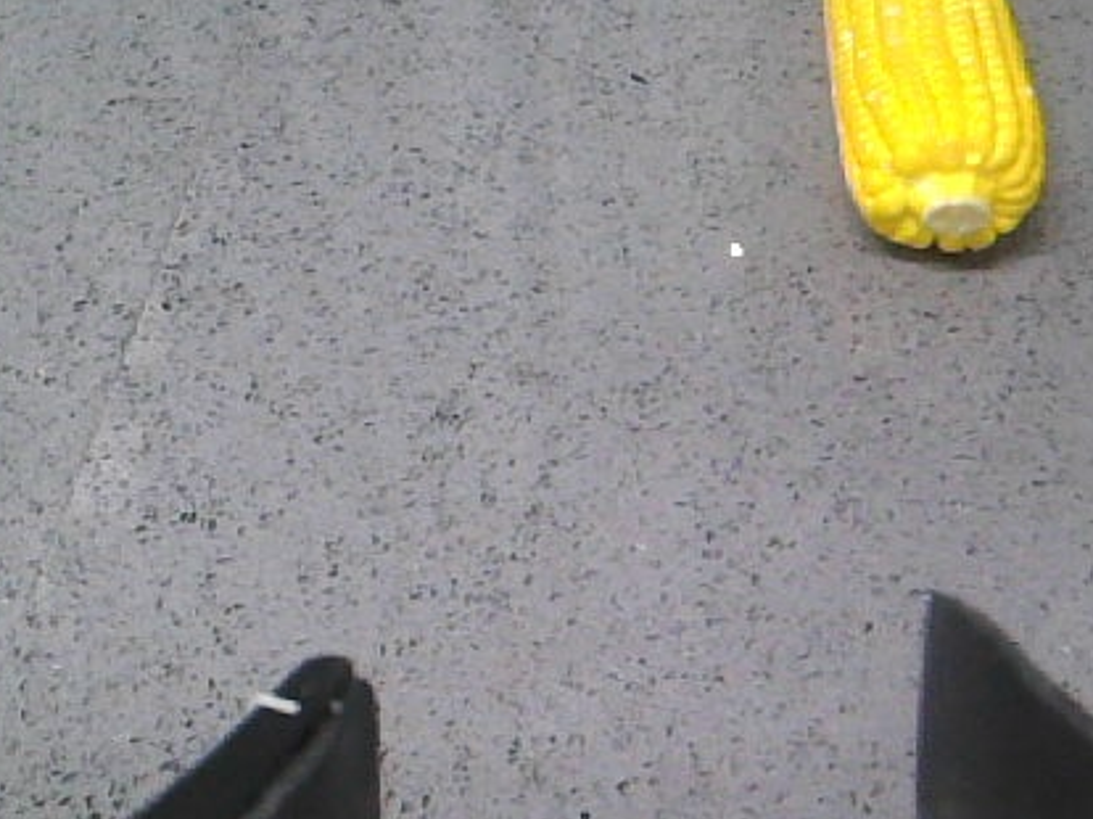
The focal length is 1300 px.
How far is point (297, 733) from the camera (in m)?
0.096
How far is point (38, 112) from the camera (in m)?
0.383
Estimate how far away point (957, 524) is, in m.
0.305
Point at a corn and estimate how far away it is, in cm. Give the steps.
Location: (927, 38)
Edge pixels: (826, 43), (1015, 16)
Size in the image = √((1015 - 826)² + (43 - 16)²) = 191 px
Physical size ≈ 5.0 cm
Depth = focal length × physical size / size in the image = 1300 × 5.0 / 191 = 34.0 cm
